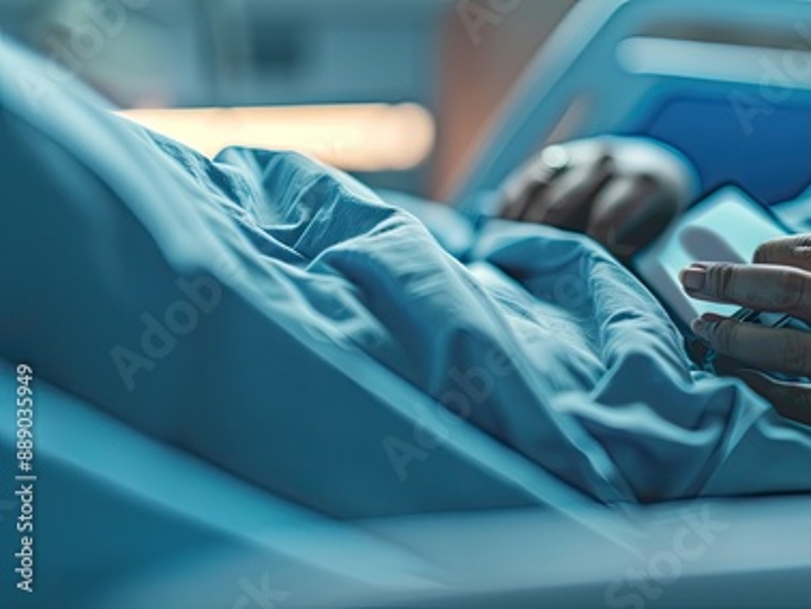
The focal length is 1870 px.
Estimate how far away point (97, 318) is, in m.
0.693
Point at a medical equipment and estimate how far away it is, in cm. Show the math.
Pixel: (709, 243)
Edge pixels: (659, 296), (760, 206)
Apparent span = √((760 − 659)² + (296 − 206)²) = 135 px
Actual span ≈ 6.5 cm
Distance from the camera = focal length × actual span / apparent span = 1870 × 6.5 / 135 = 90.0 cm
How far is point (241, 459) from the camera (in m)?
0.708
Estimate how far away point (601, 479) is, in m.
0.735
